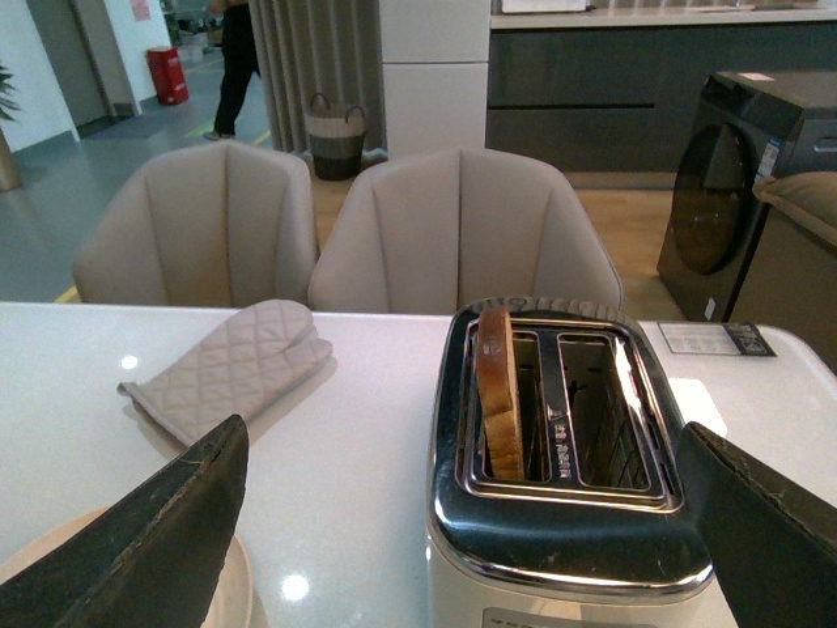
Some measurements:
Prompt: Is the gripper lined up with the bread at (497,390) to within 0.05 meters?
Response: no

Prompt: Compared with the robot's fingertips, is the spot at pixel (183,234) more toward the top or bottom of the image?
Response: top

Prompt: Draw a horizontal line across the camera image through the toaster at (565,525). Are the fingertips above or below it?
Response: above

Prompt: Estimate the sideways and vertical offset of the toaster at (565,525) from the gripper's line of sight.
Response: right 0.065 meters / down 0.148 meters

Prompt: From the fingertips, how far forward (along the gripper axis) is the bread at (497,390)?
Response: about 0.165 meters

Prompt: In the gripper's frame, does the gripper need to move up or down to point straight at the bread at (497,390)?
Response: down

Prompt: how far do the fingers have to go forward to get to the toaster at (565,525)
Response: about 0.097 meters

